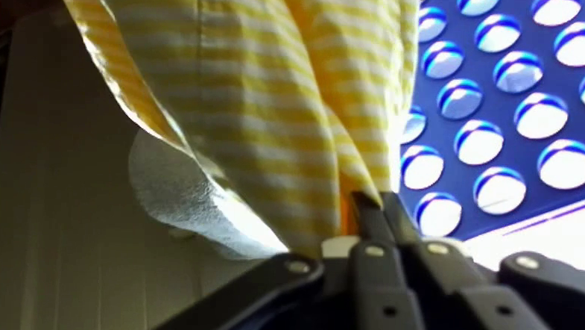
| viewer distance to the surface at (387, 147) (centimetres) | 17 |
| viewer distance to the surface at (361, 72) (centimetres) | 17 |
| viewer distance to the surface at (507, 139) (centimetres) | 30 |
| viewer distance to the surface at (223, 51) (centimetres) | 16 |
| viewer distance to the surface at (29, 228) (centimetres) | 98 |
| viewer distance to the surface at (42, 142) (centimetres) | 108 |
